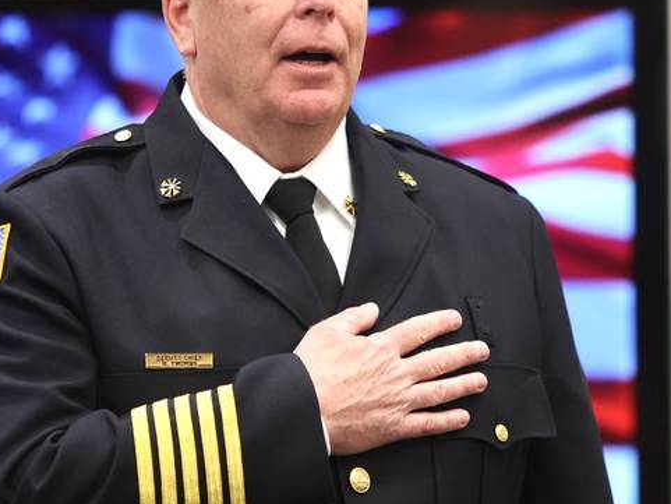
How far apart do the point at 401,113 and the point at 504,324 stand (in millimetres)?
2855

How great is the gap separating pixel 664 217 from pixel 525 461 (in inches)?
109

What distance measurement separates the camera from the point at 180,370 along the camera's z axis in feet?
9.73

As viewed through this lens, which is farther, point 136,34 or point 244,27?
point 136,34

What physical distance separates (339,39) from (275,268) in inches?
9.6

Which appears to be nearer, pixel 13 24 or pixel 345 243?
pixel 345 243

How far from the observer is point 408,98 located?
19.8 feet

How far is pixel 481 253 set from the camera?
130 inches

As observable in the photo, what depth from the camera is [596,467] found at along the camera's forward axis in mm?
3274

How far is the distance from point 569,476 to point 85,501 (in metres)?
0.68

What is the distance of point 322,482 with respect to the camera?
282 centimetres

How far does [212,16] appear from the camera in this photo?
10.6ft

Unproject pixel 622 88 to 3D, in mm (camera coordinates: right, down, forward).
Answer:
(549, -312, 5994)

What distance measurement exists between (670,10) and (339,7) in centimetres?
285

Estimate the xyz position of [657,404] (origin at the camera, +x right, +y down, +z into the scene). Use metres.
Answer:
(0.61, 0.29, 5.93)

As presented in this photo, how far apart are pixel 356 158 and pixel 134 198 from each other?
0.90 feet

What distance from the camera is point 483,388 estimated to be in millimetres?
3041

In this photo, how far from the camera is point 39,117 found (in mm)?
6088

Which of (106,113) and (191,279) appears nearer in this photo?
(191,279)

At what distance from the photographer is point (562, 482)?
3242 mm

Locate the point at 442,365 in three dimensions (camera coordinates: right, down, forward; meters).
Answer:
(0.10, 0.11, 2.97)
